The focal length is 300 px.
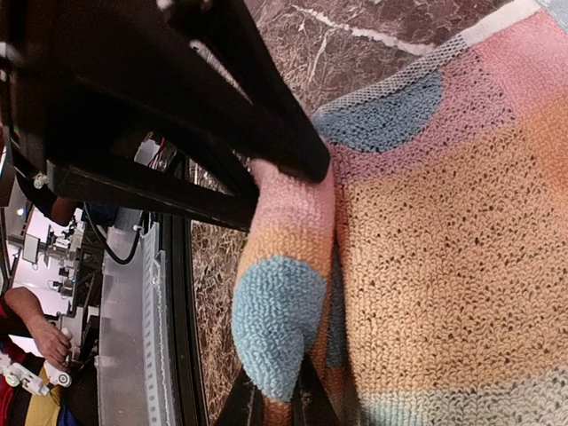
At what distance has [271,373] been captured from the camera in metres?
0.070

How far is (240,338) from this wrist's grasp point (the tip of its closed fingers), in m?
0.027

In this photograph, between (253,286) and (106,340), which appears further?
(106,340)

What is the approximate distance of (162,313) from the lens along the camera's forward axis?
0.818ft

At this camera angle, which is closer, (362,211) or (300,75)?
(362,211)

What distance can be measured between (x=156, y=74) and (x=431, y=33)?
0.374 ft

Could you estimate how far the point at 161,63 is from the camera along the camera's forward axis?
5.3cm

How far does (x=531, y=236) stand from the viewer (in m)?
0.052

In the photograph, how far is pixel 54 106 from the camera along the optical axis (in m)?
0.062

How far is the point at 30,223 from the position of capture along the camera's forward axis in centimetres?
260.4

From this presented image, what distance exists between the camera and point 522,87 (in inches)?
2.30

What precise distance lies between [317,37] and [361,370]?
0.185 m

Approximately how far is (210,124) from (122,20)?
1.21 inches

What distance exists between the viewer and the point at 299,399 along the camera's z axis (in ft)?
0.222

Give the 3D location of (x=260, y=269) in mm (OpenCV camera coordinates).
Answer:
(-4, 15, 82)

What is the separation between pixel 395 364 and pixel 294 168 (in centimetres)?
5.8

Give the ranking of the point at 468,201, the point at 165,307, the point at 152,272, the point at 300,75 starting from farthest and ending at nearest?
the point at 152,272
the point at 165,307
the point at 300,75
the point at 468,201

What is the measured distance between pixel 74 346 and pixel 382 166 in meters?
0.931

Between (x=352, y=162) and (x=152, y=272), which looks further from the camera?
(x=152, y=272)

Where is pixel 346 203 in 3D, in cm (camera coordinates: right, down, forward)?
(2.2, -0.3, 9.4)

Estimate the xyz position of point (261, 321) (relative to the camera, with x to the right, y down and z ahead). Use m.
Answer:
(-0.004, 0.028, 0.075)

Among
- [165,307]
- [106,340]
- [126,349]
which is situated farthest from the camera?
[106,340]

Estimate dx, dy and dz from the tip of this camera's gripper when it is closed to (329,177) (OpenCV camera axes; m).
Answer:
(0.017, -0.064, 0.001)

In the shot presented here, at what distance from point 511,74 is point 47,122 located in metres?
0.129

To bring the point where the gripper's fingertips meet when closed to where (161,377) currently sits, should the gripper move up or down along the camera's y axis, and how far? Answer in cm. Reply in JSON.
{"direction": "down", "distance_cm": 8.6}

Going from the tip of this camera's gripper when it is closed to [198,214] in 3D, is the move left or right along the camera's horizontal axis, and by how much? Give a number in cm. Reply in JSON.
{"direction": "left", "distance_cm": 2.6}

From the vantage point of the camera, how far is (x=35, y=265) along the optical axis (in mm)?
2632
